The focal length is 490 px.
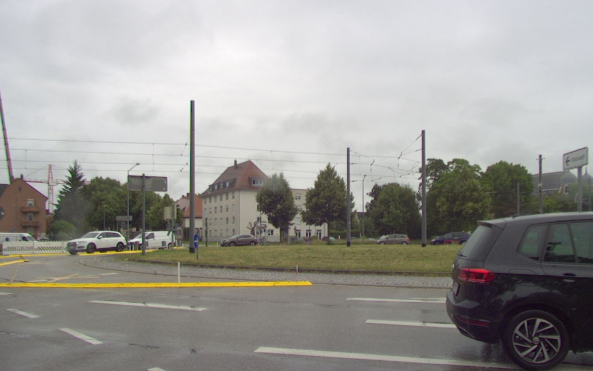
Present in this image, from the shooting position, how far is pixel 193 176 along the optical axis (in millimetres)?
28136

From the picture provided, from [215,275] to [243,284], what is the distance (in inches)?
95.7

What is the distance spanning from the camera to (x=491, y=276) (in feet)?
16.4

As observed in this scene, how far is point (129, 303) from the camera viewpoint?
9.23m

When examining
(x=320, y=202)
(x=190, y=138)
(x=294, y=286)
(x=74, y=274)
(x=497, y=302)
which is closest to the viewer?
(x=497, y=302)

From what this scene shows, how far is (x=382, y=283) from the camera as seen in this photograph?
11.9 m

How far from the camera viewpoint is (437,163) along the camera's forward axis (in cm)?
7936

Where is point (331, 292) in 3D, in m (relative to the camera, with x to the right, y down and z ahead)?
(0.75, 2.23, 10.48)

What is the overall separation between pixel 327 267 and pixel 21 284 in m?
8.44

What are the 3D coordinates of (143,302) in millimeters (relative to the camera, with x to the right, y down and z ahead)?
(-2900, 2157, 9149)

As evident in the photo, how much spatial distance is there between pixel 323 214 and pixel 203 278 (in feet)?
202

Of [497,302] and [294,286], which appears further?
[294,286]

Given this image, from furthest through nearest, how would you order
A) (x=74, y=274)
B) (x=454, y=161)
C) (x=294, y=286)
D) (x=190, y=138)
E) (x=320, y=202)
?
(x=454, y=161)
(x=320, y=202)
(x=190, y=138)
(x=74, y=274)
(x=294, y=286)

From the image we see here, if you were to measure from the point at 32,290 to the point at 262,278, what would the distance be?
5.82 meters

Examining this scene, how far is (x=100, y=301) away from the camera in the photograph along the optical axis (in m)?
9.69

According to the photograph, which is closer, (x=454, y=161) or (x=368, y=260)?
(x=368, y=260)

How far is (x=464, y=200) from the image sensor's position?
7210cm

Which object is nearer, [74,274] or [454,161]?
[74,274]

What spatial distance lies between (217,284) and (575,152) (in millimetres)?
10178

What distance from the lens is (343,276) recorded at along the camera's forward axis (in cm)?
1288

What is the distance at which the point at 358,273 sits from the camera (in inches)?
541

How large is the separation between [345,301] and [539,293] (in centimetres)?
503

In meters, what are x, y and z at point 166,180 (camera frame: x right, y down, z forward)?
(-6.66, -0.24, 25.34)
